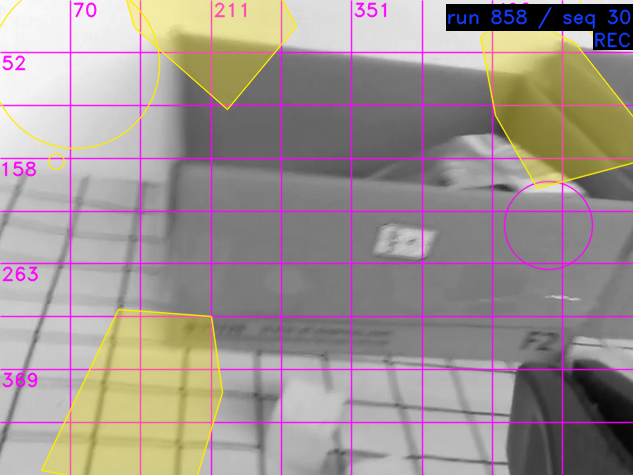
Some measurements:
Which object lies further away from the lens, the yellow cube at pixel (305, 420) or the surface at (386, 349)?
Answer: the surface at (386, 349)
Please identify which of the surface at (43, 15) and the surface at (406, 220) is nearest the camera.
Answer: the surface at (406, 220)
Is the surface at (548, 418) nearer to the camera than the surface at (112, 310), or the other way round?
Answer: the surface at (548, 418)
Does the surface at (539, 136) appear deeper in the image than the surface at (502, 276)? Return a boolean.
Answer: true
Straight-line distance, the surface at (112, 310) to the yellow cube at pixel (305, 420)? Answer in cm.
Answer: 17.0 cm
